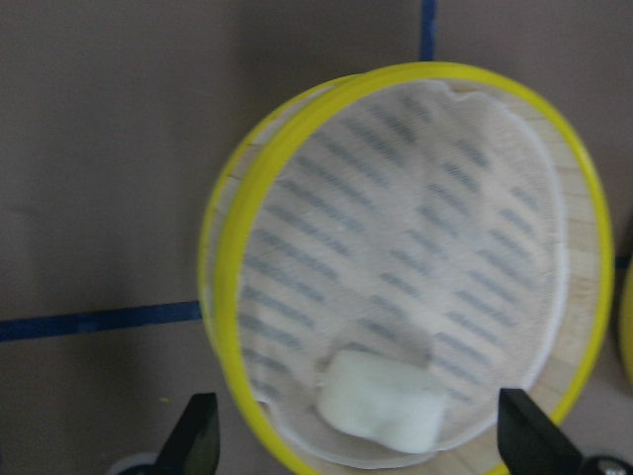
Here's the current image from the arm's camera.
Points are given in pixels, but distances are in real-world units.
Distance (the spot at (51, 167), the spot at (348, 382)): 0.172m
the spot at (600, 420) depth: 0.353m
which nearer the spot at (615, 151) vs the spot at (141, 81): the spot at (141, 81)
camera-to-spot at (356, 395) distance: 0.231m
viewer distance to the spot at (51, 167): 0.204m
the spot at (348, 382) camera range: 0.232m
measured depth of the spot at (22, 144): 0.199m
